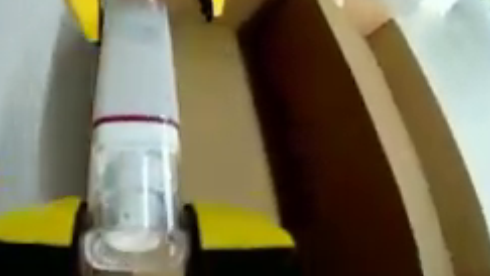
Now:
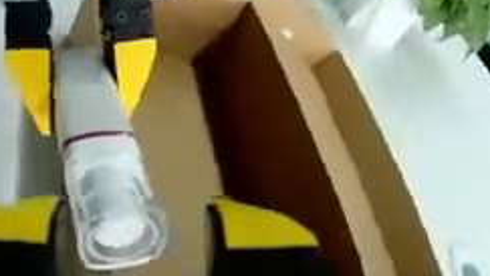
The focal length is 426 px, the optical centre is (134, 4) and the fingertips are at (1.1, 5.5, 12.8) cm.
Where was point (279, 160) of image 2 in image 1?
[333, 141]
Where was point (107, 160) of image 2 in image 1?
[135, 150]
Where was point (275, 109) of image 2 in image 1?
[327, 84]
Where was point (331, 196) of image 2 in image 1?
[390, 184]
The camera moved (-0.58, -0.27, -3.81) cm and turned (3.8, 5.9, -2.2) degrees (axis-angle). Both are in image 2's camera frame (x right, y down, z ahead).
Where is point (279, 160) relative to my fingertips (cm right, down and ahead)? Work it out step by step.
Same point in image 1: (333, 141)
Lens distortion: too large to triangulate
Depth ≈ 29.4 cm
Right of the camera ≈ 10.9 cm
Down from the camera ≈ 11.8 cm
From the fingertips = (right, down, depth) − fingertips = (10.9, 11.8, 29.4) − (1.1, 5.5, 12.8) = (9.8, 6.3, 16.6) cm
If I closed now, would that point be between the fingertips? no
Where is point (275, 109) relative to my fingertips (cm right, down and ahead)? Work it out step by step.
Same point in image 1: (327, 84)
Lens distortion: too large to triangulate
Depth ≈ 31.9 cm
Right of the camera ≈ 11.2 cm
Down from the camera ≈ 8.4 cm
From the fingertips = (right, down, depth) − fingertips = (11.2, 8.4, 31.9) − (1.1, 5.5, 12.8) = (10.1, 2.9, 19.1) cm
If I closed now, would that point be between the fingertips? no
